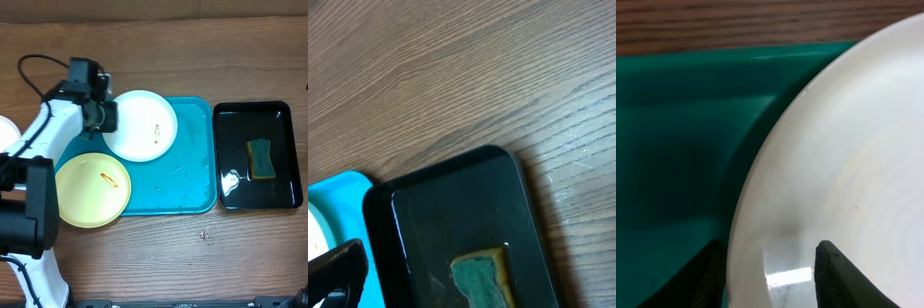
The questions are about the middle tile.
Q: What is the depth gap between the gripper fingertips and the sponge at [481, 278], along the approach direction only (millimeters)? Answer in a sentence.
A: The fingertips would come level with the sponge at [481, 278] after a forward move of 113 mm.
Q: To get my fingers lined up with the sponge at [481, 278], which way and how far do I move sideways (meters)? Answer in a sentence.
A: Taken left-right from the claw, the sponge at [481, 278] is located 0.015 m left.
